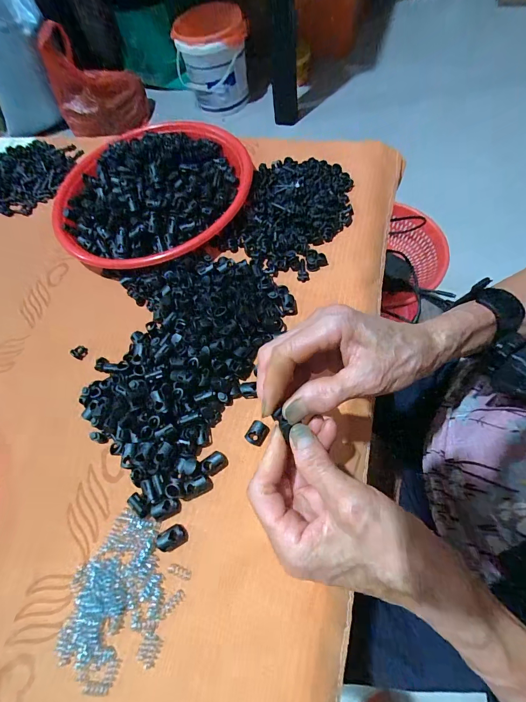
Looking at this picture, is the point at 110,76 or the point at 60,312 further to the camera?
the point at 110,76

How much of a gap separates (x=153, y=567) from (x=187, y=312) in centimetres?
21.7

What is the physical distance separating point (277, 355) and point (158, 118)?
1.794m

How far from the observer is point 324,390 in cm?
20.9

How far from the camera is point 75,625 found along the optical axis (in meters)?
0.238

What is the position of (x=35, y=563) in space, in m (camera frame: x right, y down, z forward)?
(-0.192, 0.180, 0.274)

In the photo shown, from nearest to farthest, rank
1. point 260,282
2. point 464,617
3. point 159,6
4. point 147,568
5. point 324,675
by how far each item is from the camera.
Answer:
point 464,617 → point 324,675 → point 147,568 → point 260,282 → point 159,6

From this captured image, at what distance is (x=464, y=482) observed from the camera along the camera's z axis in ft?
0.976

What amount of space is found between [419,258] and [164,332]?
0.584 m

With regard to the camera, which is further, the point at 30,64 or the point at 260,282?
the point at 30,64

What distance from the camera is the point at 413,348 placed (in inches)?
8.31

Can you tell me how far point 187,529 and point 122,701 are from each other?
107 millimetres

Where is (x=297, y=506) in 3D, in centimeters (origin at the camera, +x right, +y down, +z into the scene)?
(2.4, 10.6, 22.2)

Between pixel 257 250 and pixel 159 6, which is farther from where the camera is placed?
pixel 159 6

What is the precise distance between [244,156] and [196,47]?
109.4 cm

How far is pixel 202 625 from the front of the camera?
9.14 inches

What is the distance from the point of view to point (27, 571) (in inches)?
10.62

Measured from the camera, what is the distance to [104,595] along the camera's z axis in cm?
24.2

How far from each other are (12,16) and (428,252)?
59.13 inches

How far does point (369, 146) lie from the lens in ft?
1.394

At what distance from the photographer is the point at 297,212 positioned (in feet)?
1.221

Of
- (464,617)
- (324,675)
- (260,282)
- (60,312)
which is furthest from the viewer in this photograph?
(60,312)

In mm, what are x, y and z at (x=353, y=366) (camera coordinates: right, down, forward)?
(59, 10, 210)
